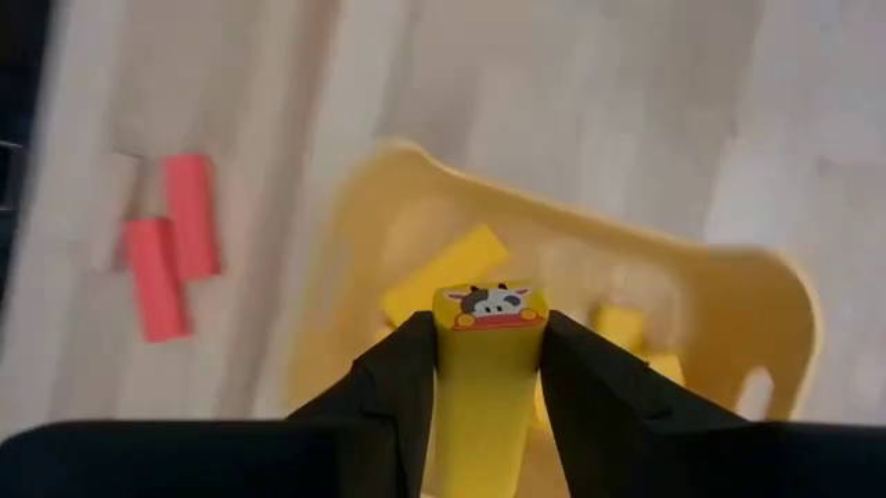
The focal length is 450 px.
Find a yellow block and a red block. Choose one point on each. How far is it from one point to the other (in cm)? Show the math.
Yellow block: at (475, 253), depth ≈ 24.0 cm
Red block: at (148, 230), depth ≈ 26.3 cm
Difference across the image ≈ 19.3 cm
Depth difference = 26.3 − 24.0 = 2.3 cm
Total distance = √(difference across the image² + depth difference²) = √(19.3² + 2.3²) = 19.4 cm
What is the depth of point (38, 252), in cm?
28.9
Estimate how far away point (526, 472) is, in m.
0.221
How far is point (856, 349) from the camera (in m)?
0.238
